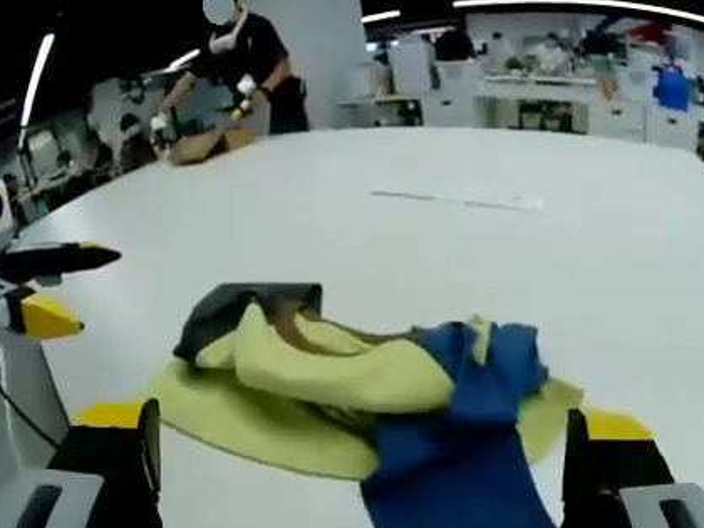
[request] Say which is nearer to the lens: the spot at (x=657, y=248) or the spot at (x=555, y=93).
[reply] spot at (x=657, y=248)
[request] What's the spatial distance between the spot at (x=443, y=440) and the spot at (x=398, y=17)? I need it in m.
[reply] 6.0
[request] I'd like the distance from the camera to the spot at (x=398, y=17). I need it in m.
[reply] 4.6
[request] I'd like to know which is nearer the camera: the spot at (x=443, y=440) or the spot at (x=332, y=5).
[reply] spot at (x=443, y=440)
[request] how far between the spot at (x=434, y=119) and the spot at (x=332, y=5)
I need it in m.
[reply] 1.7
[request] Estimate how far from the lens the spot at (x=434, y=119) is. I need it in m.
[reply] 2.3
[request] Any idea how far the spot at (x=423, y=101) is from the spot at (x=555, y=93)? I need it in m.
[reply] 1.0
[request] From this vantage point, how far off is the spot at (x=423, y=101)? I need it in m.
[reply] 2.3
